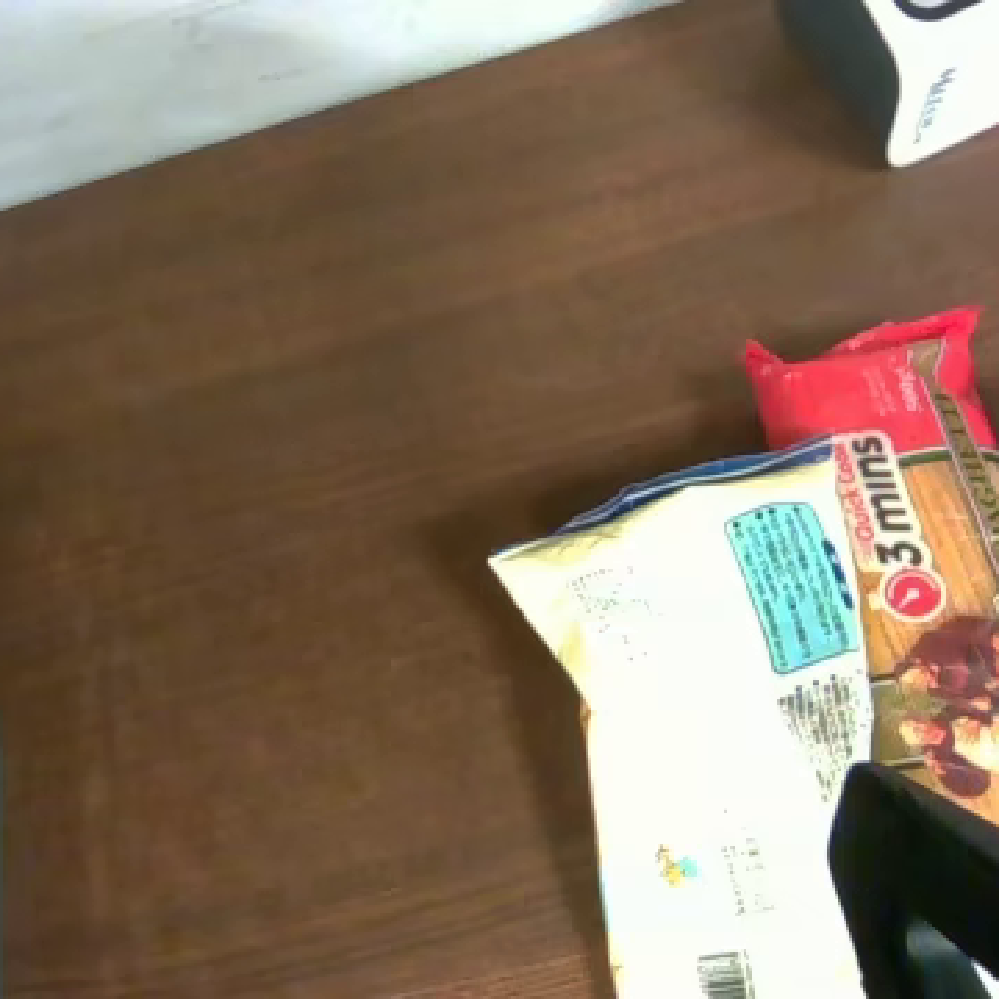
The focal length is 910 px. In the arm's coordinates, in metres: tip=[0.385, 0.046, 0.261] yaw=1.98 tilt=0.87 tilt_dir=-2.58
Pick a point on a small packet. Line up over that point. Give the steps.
Small packet: at (684, 595)
Going straight down, the gripper lands at: (516, 869)
Offset right in the picture ≈ 0.067 m
Offset up in the picture ≈ 0.092 m
Picture right, in the arm's axes = (cos(yaw), sin(yaw)) = (cos(1.98), sin(1.98)) = (-0.398, 0.917)
Picture up, in the arm's axes = (-sin(yaw), cos(yaw)) = (-0.917, -0.398)
Move = offset right × picture right + offset up × picture up = 0.067 × (-0.398, 0.917) + 0.092 × (-0.917, -0.398) = (-0.111, 0.025) m
Goal = tip + move = (0.385, 0.046) + (-0.111, 0.025) = (0.274, 0.071) m
Distance to move = √((-0.111)² + 0.025²) = 0.114 m
Lined up to begin with (within 0.02 m)? 0.114 ≥ 0.02, so no
